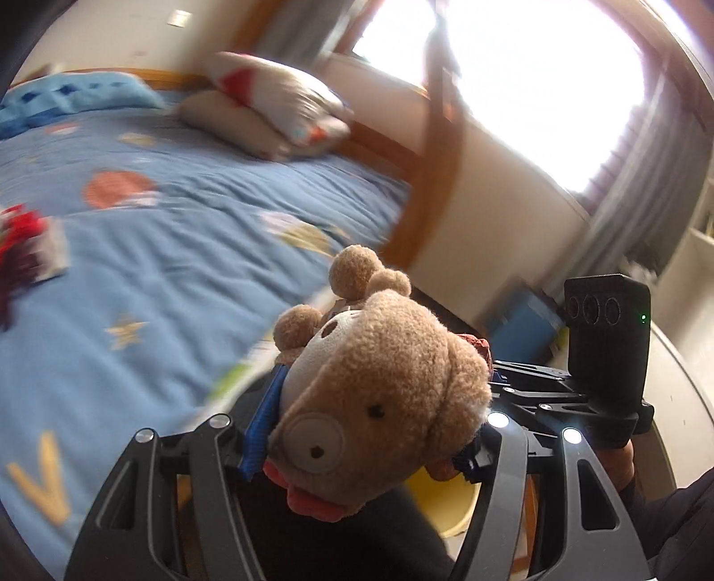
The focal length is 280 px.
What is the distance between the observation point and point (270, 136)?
0.673 m

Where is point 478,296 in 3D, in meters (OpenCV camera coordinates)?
(0.598, -0.016, 1.286)

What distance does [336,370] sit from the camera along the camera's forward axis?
0.074 metres

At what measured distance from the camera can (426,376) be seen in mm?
74

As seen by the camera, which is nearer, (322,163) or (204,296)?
(204,296)

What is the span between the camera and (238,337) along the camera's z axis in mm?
263

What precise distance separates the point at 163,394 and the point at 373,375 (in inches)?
7.74

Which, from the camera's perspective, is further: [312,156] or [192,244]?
[312,156]

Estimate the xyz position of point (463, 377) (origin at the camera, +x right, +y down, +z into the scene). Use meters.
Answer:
(0.031, 0.023, 0.074)

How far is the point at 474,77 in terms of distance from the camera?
872mm

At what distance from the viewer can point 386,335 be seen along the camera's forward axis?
7.7 cm

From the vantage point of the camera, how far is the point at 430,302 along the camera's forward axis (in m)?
1.365

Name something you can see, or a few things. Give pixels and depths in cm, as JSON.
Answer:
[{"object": "blue bedspread", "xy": [178, 267], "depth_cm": 26.3}, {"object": "blue box", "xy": [522, 322], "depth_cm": 103.2}, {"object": "tan teddy bear", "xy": [379, 384], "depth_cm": 7.1}]

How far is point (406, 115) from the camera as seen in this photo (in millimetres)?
990

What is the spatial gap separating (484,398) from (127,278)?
312mm

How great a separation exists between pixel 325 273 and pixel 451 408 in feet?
1.241

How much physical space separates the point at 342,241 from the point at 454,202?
84.9 cm

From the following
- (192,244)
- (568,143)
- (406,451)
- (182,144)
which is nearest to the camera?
(406,451)
